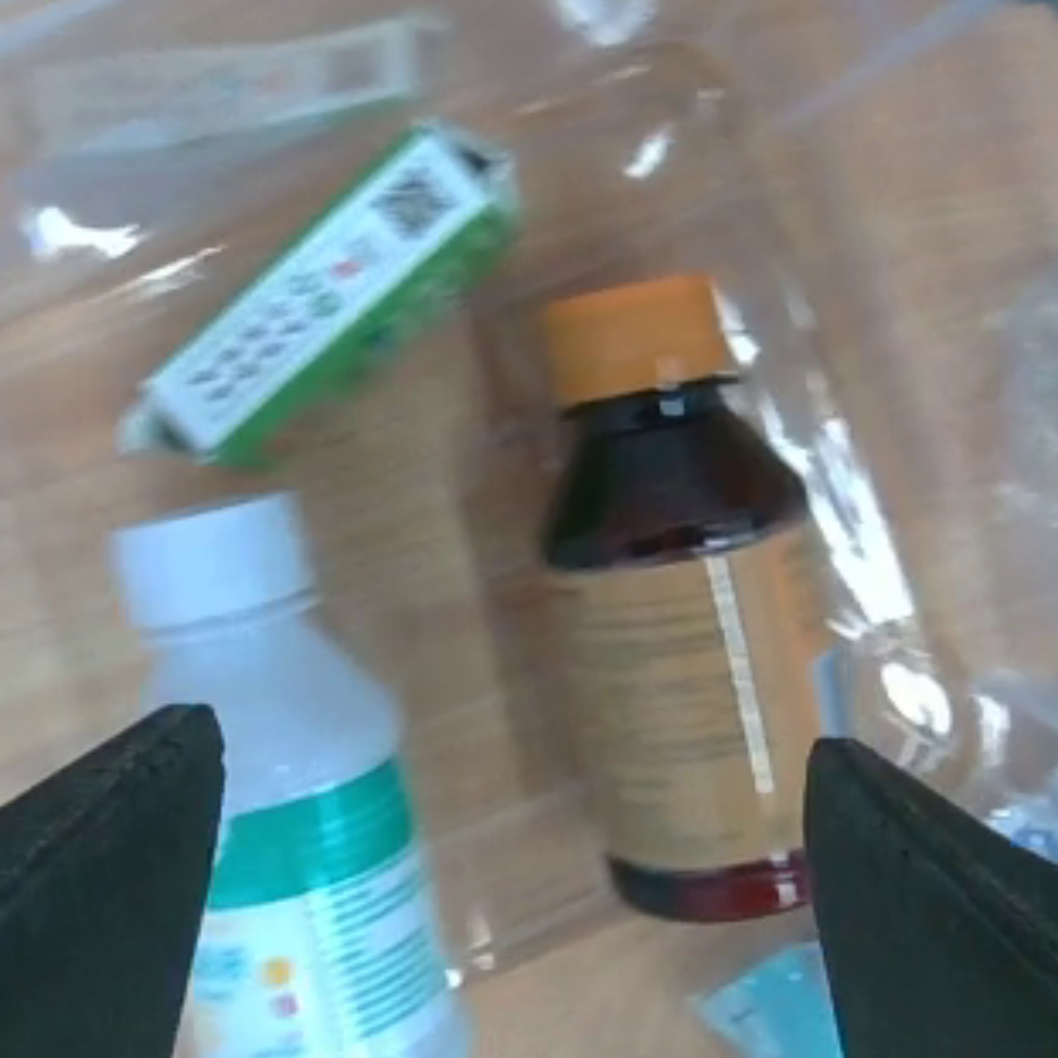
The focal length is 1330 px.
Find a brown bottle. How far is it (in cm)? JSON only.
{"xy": [678, 549], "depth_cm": 19.8}
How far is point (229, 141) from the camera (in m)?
0.226
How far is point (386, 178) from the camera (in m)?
0.198
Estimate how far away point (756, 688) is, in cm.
20.1
